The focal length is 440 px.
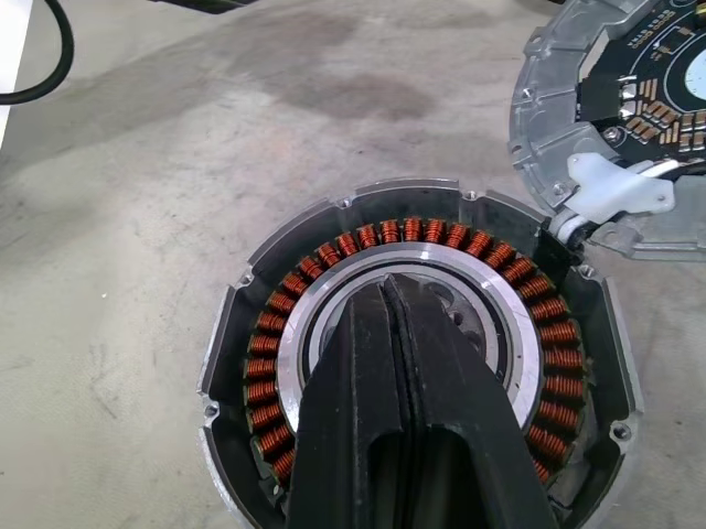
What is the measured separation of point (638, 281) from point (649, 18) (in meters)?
0.069

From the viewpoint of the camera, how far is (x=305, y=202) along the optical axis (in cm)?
16.7

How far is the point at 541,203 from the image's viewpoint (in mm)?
112

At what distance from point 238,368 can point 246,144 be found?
0.365 feet

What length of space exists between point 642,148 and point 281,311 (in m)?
0.098

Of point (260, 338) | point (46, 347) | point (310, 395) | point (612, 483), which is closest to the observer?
point (310, 395)

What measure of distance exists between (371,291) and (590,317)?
0.179ft

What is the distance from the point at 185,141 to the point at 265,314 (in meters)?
0.119

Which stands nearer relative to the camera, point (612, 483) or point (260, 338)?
point (612, 483)

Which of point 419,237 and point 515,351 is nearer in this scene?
point 515,351

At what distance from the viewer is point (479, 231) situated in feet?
0.392

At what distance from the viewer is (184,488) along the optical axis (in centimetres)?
12.0

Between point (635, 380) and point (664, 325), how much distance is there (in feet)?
0.127

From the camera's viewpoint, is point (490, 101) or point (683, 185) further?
point (490, 101)

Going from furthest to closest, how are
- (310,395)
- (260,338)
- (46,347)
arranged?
1. (46,347)
2. (260,338)
3. (310,395)

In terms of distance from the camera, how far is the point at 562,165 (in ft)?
0.355

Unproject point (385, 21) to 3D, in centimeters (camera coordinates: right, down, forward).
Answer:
(1.9, -12.3, 21.9)

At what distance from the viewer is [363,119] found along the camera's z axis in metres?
0.184

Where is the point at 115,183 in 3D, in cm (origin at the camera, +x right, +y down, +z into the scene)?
(-10.7, -3.7, 19.8)

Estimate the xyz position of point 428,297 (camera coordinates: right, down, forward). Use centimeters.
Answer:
(1.6, 0.7, 8.7)

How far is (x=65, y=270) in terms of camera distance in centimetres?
17.5

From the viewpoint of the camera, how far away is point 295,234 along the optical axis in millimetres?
128

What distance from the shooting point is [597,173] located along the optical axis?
0.101 m
